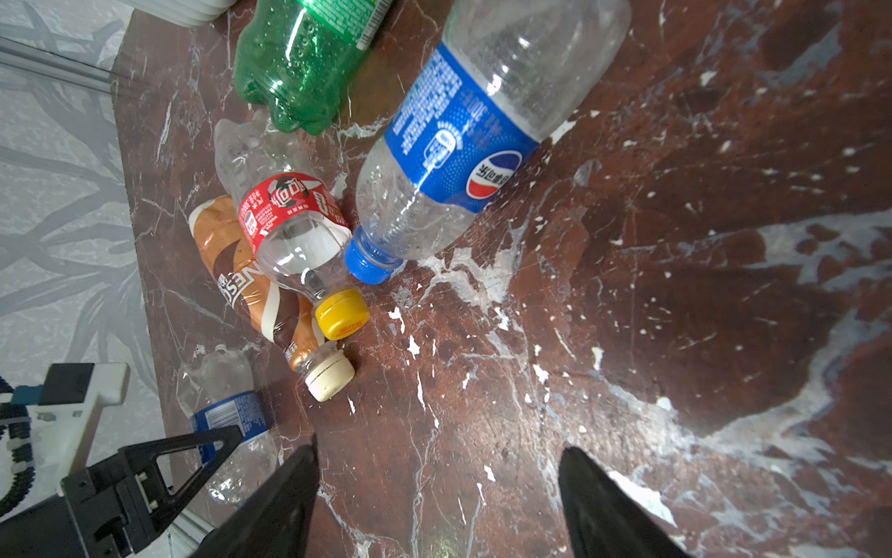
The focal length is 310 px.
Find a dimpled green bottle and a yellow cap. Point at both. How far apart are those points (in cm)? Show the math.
Dimpled green bottle: at (304, 41), depth: about 17.1 cm
Yellow cap: at (342, 312), depth: about 18.3 cm
Offset across the image: about 14.1 cm
Depth offset = 18.3 - 17.1 = 1.2 cm
Distance = sqrt(offset across the image^2 + depth offset^2) = sqrt(14.1^2 + 1.2^2) = 14.2 cm
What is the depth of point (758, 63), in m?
0.108
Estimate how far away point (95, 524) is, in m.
0.209
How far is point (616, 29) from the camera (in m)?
0.105
